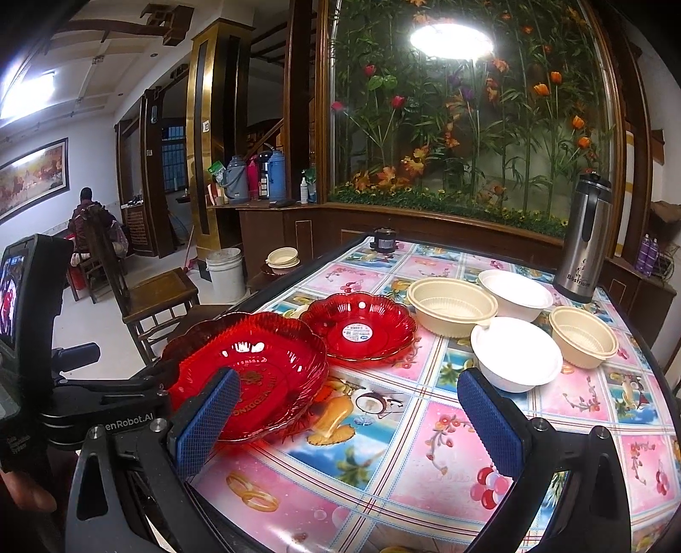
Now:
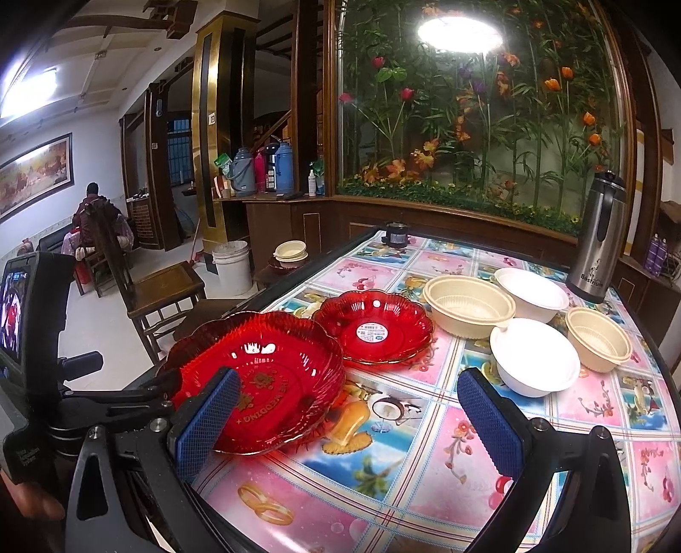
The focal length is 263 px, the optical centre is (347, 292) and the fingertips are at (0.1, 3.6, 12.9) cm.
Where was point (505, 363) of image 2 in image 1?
[485, 359]
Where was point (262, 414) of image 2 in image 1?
[251, 408]
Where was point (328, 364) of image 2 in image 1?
[313, 361]
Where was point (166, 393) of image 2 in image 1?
[162, 383]
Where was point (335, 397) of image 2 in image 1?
[317, 390]
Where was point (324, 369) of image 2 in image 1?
[310, 365]
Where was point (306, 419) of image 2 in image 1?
[291, 412]
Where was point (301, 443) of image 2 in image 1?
[287, 435]
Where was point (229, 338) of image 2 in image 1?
[220, 338]
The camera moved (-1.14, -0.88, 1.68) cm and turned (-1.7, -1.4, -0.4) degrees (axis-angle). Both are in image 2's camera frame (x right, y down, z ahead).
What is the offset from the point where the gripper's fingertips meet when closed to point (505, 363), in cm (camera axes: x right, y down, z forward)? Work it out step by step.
Same point in image 1: (485, 359)
Lens distortion: too large to triangulate
Depth ≈ 27.8 cm
Right of the camera ≈ 19.8 cm
Down from the camera ≈ 8.8 cm
From the fingertips = (right, down, depth) - fingertips = (19.8, 8.8, 27.8) - (0.1, 3.6, 12.9) = (19.7, 5.2, 14.9) cm
Would closing now pinch that exact spot? no
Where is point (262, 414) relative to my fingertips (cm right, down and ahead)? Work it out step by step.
Same point in image 1: (251, 408)
Lens distortion: large, but it has little effect on this depth
Without the rotation = (251, 408) rotated by (1.7, 1.4, 0.4) degrees = (259, 397)
Shift in y = 397 - 414 = -17 px
Pixels from centre = 397 - 292 = 105 px
Depth = (focal length * move down - pixels from centre * move ahead) / shift = (263 * (-0.88) - 105 * 1.68) / (-17) = (-231.44 - 176.4) / (-17) = -407.84 / (-17) = 24.0 cm
Right of the camera ≈ -8.8 cm
Down from the camera ≈ 12.6 cm
From the fingertips = (right, down, depth) - fingertips = (-8.8, 12.6, 24.0) - (0.1, 3.6, 12.9) = (-8.9, 9.0, 11.1) cm
Would closing now pinch that exact spot? no
